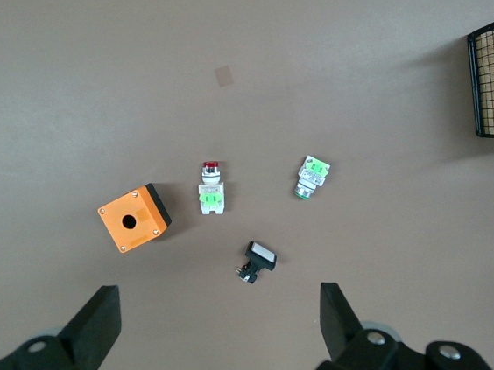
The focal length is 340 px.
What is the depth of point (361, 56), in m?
0.52
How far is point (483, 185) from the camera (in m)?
0.53
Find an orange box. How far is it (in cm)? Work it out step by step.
Pixel: (137, 217)
Endpoints: (109, 232), (162, 204)
Apparent span = √((162 - 109)² + (232 - 204)²) = 60 px
Actual span ≈ 8.8 cm
Depth = focal length × actual span / apparent span = 340 × 8.8 / 60 = 49.9 cm
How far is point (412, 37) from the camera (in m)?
0.51
